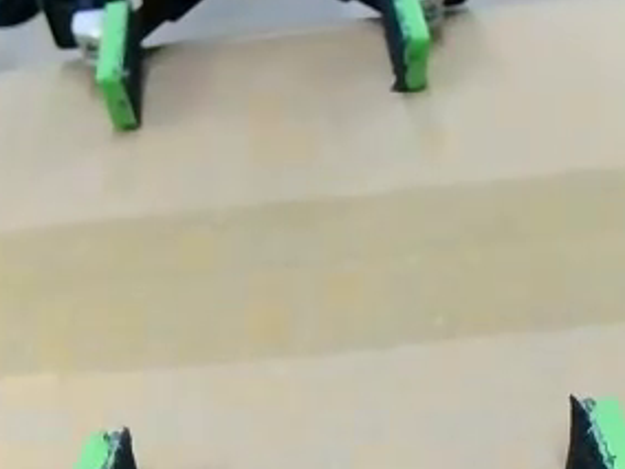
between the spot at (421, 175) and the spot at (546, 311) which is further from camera spot at (421, 175)
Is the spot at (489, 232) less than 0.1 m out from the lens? No.
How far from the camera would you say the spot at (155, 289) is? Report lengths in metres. 0.198
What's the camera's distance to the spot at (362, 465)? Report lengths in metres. 0.155
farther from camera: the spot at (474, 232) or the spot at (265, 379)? spot at (474, 232)
